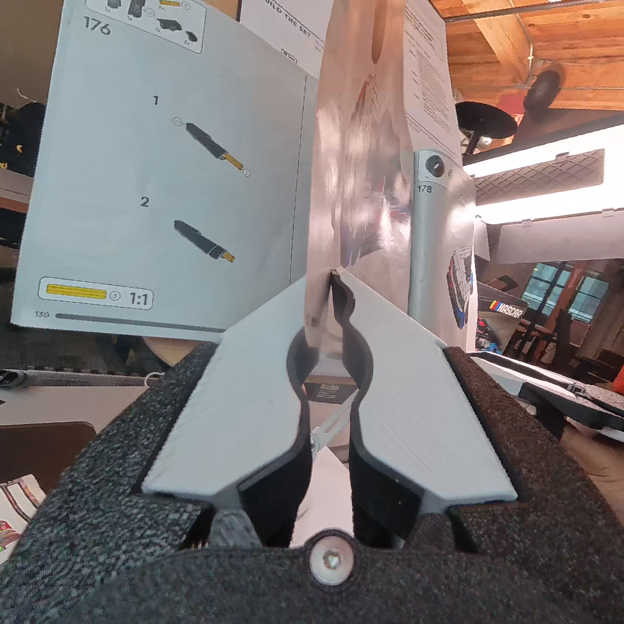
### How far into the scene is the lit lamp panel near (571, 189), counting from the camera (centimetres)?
Approximately 40.3 centimetres

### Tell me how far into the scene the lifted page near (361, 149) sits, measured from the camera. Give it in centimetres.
Approximately 14.3 centimetres

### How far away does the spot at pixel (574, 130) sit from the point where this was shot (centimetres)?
Approximately 44.3 centimetres

